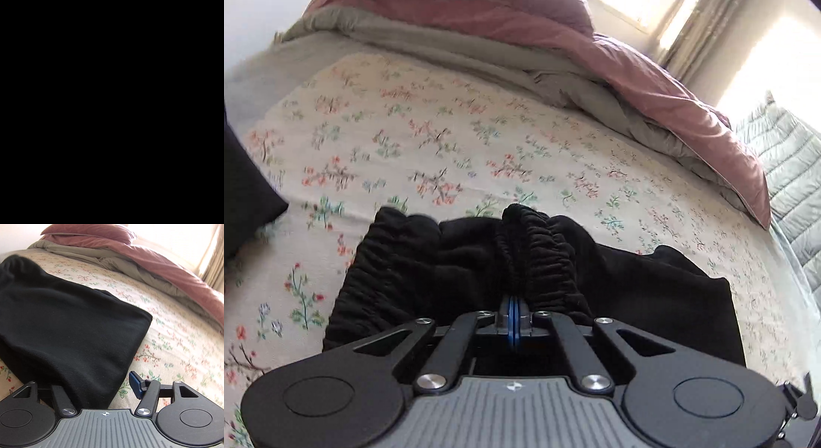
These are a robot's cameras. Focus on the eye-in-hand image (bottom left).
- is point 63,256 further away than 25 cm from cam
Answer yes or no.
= Yes.
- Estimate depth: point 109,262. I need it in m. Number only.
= 0.61
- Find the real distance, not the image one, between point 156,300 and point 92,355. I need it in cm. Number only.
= 43
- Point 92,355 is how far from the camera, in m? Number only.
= 0.14
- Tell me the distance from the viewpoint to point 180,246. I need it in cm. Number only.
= 166
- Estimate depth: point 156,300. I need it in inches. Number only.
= 19
